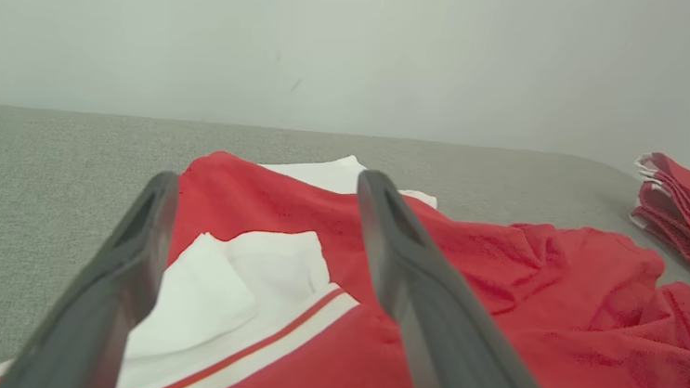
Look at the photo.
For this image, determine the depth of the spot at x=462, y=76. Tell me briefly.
The range from the camera to the spot at x=462, y=76 is 70.3 centimeters.

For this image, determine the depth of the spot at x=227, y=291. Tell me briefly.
The range from the camera to the spot at x=227, y=291 is 21.8 centimeters.

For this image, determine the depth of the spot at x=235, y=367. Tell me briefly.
The range from the camera to the spot at x=235, y=367 is 18.8 centimeters.

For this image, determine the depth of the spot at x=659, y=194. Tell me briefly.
The range from the camera to the spot at x=659, y=194 is 47.7 centimeters.

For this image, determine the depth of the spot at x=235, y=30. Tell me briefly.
The range from the camera to the spot at x=235, y=30 is 53.5 centimeters.

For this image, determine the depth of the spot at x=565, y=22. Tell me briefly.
The range from the camera to the spot at x=565, y=22 is 71.9 centimeters.

